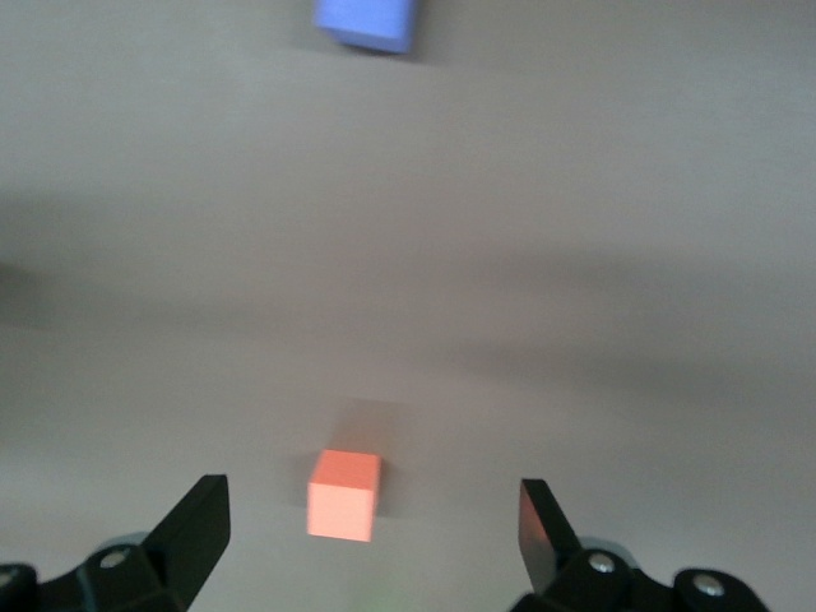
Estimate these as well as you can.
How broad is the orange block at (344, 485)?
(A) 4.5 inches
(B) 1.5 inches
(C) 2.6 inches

C

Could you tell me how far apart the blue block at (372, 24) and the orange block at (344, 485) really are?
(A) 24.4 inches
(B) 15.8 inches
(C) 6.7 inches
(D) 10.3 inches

B

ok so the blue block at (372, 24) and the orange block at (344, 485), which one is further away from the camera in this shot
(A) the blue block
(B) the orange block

B

